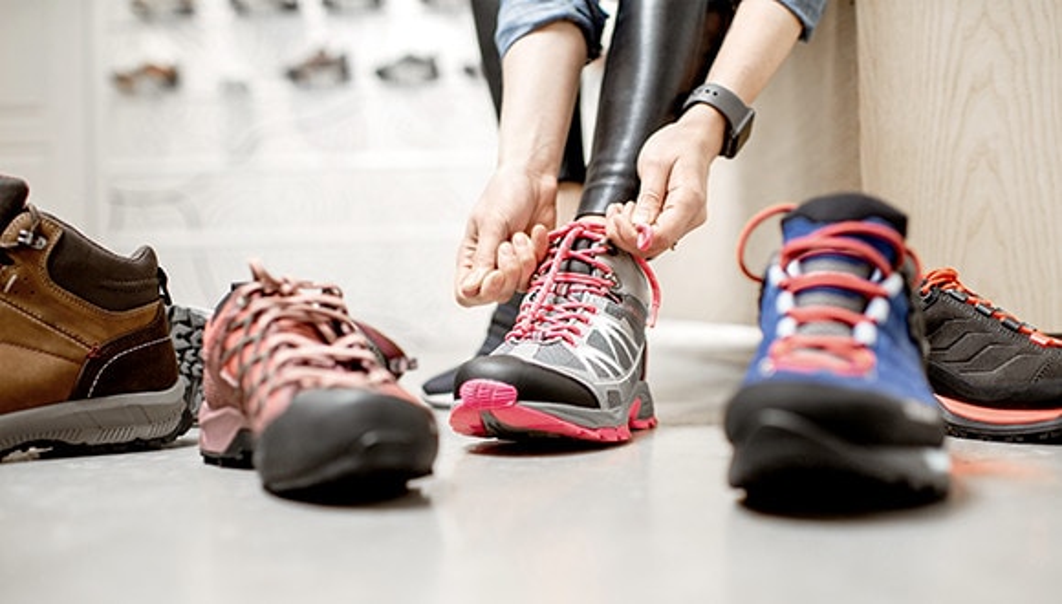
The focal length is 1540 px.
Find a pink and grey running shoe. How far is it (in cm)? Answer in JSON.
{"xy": [308, 392], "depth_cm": 77.0}
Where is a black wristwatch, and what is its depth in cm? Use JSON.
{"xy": [729, 112], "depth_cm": 110.9}
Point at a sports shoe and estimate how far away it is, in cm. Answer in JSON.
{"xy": [839, 366], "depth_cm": 72.9}
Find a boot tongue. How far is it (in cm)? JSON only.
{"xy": [839, 262], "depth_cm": 77.4}
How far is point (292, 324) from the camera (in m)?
0.835
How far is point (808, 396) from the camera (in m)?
0.702
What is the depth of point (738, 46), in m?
1.160
